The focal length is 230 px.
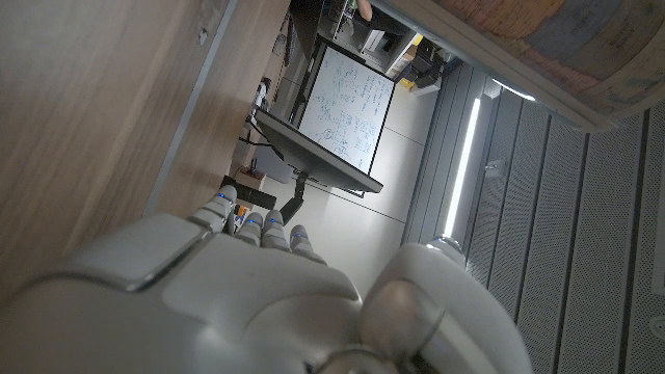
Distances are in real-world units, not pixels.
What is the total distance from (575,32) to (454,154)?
2.044m

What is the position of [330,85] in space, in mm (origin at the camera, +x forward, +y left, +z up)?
(2051, -26, 881)

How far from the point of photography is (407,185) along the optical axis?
2.439m

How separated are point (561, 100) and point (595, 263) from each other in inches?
50.36

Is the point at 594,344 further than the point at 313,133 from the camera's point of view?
No

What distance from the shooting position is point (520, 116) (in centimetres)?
159.7

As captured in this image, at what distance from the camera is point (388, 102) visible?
215.5 cm

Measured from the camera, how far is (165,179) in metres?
0.263

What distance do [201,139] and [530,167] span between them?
1.802 meters

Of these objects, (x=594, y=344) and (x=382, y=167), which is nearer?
(x=594, y=344)

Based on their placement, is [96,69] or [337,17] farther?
[337,17]

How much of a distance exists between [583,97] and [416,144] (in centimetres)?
235.3

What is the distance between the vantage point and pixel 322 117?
203.5 centimetres

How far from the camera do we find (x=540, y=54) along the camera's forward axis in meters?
0.216

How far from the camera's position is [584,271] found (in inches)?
41.36

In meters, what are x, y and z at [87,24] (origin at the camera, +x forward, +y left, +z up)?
(0.126, 0.131, 0.085)

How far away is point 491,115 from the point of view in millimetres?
1824
